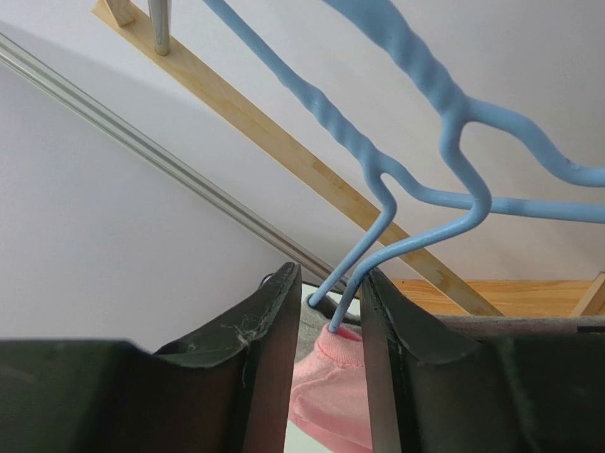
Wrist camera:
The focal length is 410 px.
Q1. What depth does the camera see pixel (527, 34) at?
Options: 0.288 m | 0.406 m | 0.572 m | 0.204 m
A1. 0.288 m

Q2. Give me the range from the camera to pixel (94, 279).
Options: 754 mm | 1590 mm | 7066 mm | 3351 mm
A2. 754 mm

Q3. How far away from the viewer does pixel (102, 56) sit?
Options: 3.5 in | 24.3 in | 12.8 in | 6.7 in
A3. 24.3 in

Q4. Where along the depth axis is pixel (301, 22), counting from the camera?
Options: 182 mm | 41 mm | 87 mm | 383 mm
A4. 383 mm

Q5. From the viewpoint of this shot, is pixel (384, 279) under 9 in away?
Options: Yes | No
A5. Yes

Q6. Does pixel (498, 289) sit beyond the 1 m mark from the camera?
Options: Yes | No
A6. No

